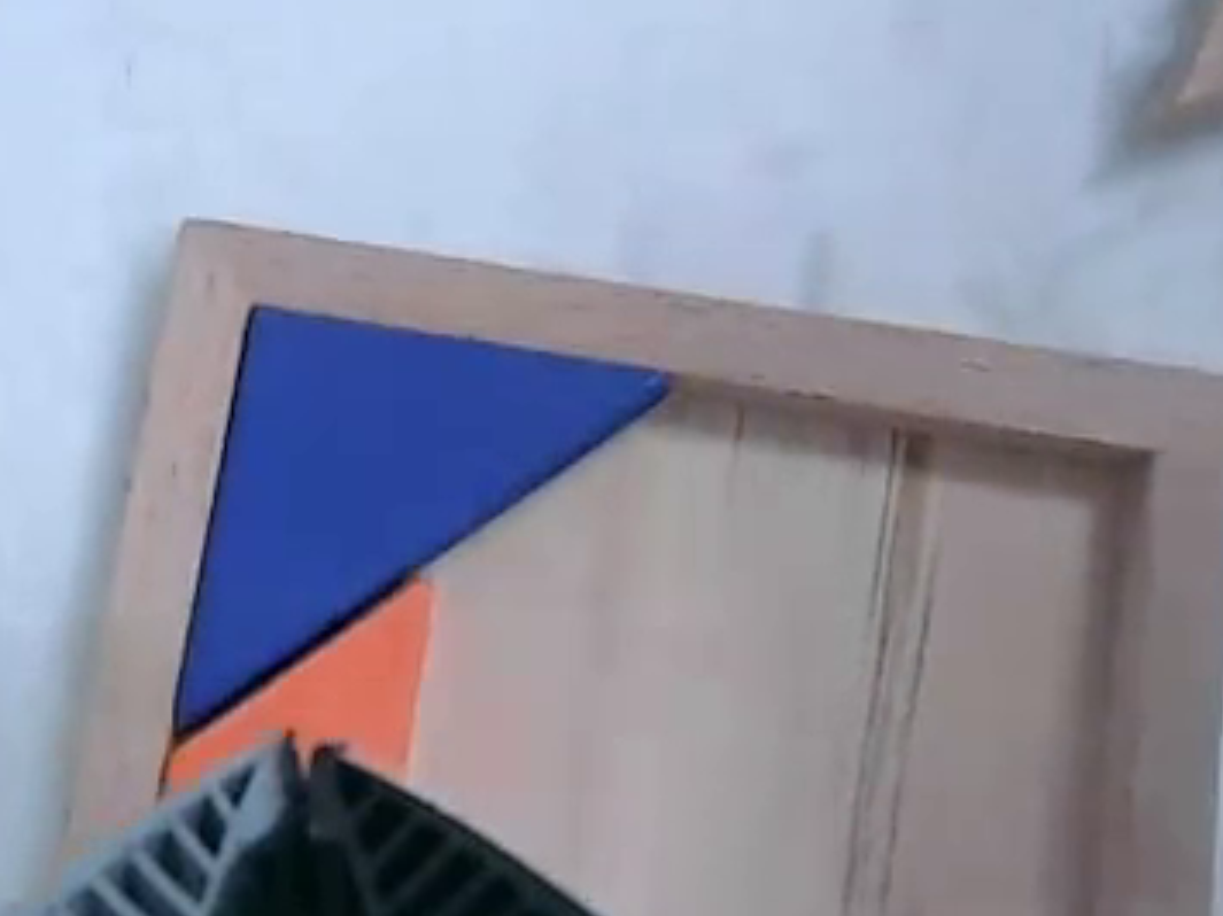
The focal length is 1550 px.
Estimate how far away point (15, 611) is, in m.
0.182
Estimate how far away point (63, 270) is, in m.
0.189
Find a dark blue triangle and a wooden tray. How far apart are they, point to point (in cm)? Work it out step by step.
Dark blue triangle: pixel (380, 445), depth ≈ 18.3 cm
Wooden tray: pixel (831, 680), depth ≈ 17.6 cm
Gap across the image ≈ 5.8 cm
Depth gap = 18.3 − 17.6 = 0.7 cm
Distance = √(gap across the image² + depth gap²) = √(5.8² + 0.7²) = 5.8 cm
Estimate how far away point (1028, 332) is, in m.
0.185
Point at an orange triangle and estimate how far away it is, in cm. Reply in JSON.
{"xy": [349, 690], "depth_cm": 17.8}
